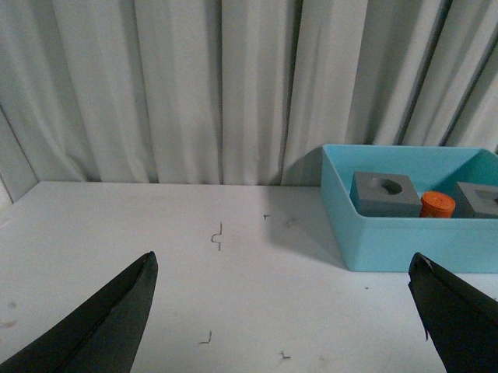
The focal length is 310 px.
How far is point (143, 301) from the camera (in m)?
0.09
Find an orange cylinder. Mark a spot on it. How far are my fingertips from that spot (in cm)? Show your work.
Where the fingertips would meet: pixel (276, 256), depth ≈ 10.2 cm
Orange cylinder: pixel (438, 205), depth ≈ 45.3 cm
Ahead = object depth − fingertip depth = 45.3 − 10.2 = 35.1 cm
Right of the fingertips ≈ 27.0 cm
Down from the fingertips ≈ 0.0 cm
Distance = √(ahead² + right² + down²) = √(35.1² + 27.0² + 0.0²) = 44.3 cm
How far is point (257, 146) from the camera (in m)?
0.60
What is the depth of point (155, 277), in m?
0.10
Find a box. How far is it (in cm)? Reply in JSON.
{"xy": [374, 244], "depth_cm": 41.5}
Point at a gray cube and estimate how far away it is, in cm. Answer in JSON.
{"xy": [379, 194], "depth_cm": 47.6}
